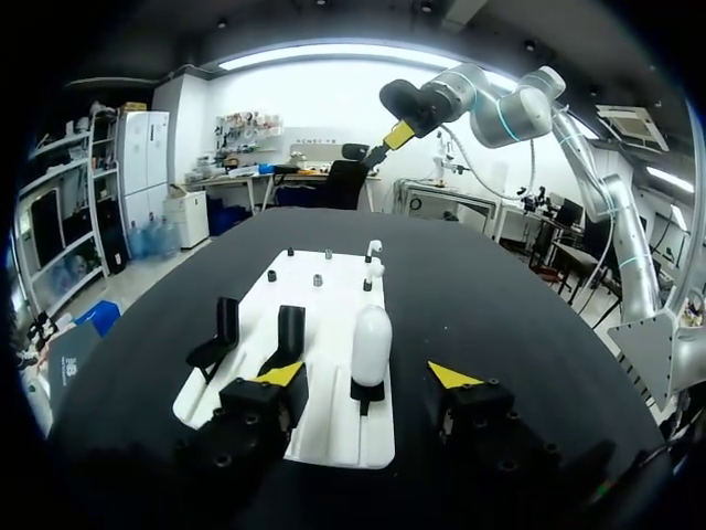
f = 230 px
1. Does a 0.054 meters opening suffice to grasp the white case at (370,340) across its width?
Yep.
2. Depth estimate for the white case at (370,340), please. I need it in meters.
Approximately 0.129 meters.
